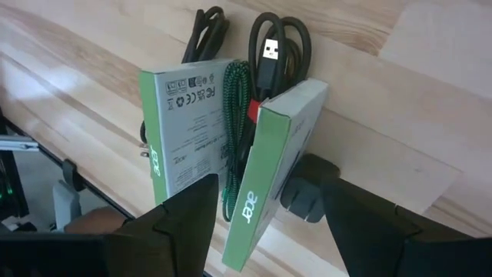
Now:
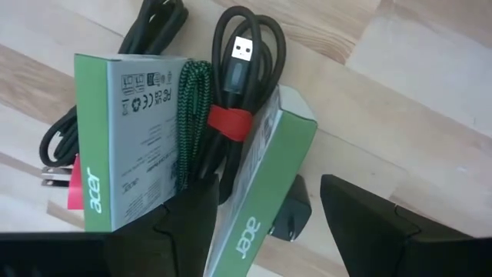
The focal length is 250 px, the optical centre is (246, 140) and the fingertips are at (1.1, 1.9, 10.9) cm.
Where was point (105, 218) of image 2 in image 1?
[162, 181]
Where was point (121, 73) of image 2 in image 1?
[165, 81]
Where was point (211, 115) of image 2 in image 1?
[250, 107]
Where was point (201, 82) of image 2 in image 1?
[240, 80]
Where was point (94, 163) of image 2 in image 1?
[154, 142]
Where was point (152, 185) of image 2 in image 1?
[201, 161]
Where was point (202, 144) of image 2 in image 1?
[244, 131]
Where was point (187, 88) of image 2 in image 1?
[228, 85]
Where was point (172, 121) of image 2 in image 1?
[218, 113]
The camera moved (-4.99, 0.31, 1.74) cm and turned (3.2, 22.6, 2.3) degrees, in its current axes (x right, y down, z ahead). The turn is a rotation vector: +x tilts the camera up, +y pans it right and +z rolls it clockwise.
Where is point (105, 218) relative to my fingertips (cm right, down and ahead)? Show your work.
Match in image 1: (162, 181)
Lens distortion: small
Corrected for the turn = (162, 181) rotated by (-3.2, -22.6, -2.3) degrees = (28, 215)
Disparity in x = 28 - 105 = -77 px
Pixels from centre = 28 - 246 = -218 px
Depth = (focal length * move right - pixels from centre * move ahead) / disparity = (250 * (-4.99) - (-218) * 1.74) / (-77) = (-1247.5 - (-379.32)) / (-77) = -868.18 / (-77) = 11.3 cm
Right of the camera = (x - centre x) * depth / focal length = (105 - 246) * 11.3 / 250 = -6.4 cm
Down from the camera = (y - centre y) * depth / focal length = (218 - 140) * 11.3 / 250 = 3.5 cm
From the fingertips = (right, down, depth) - fingertips = (-6.4, 3.5, 11.3) - (1.1, 1.9, 10.9) = (-7.5, 1.6, 0.4) cm
Between the fingers? no
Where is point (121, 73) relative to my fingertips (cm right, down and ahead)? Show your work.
Match in image 1: (165, 81)
Lens distortion: small
Corrected for the turn = (165, 81) rotated by (-3.2, -22.6, -2.3) degrees = (31, 89)
Disparity in x = 31 - 121 = -90 px
Pixels from centre = 31 - 246 = -215 px
Depth = (focal length * move right - pixels from centre * move ahead) / disparity = (250 * (-4.99) - (-215) * 1.74) / (-90) = (-1247.5 - (-374.1)) / (-90) = -873.4 / (-90) = 9.7 cm
Right of the camera = (x - centre x) * depth / focal length = (121 - 246) * 9.7 / 250 = -4.8 cm
Down from the camera = (y - centre y) * depth / focal length = (73 - 140) * 9.7 / 250 = -2.6 cm
From the fingertips = (right, down, depth) - fingertips = (-4.8, -2.6, 9.7) - (1.1, 1.9, 10.9) = (-5.9, -4.5, -1.2) cm
Between the fingers? no
